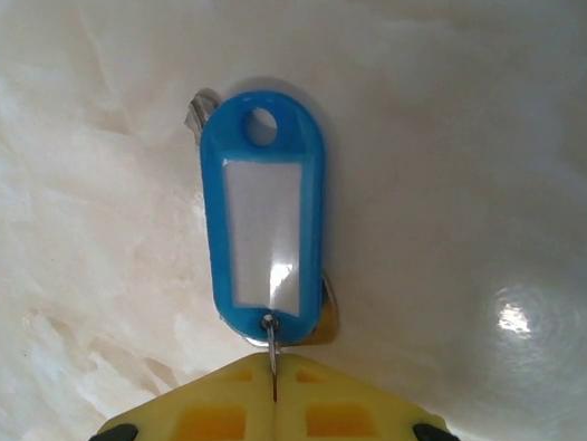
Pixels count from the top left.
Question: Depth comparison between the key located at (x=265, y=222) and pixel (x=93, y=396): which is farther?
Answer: Pixel (x=93, y=396) is further away.

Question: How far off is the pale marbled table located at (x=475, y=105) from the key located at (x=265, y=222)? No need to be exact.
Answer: That's roughly 4 cm.

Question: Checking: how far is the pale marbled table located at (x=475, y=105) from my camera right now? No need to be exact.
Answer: About 6 cm.

